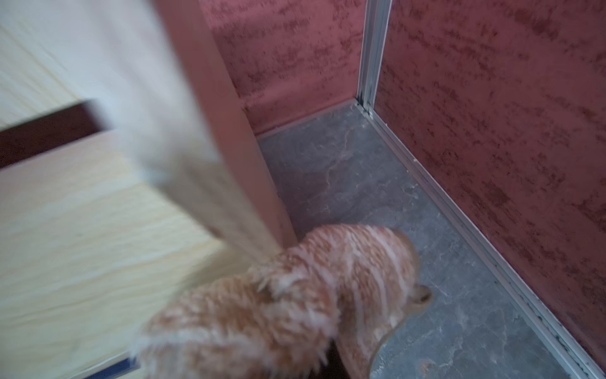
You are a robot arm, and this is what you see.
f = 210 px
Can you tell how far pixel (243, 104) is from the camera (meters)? 0.458 m
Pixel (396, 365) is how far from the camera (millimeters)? 268 mm
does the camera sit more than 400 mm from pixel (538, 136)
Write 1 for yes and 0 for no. 0
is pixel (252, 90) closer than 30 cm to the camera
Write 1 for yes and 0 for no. 0
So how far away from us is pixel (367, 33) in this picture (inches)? 17.1 in
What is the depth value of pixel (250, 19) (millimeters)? 350 mm
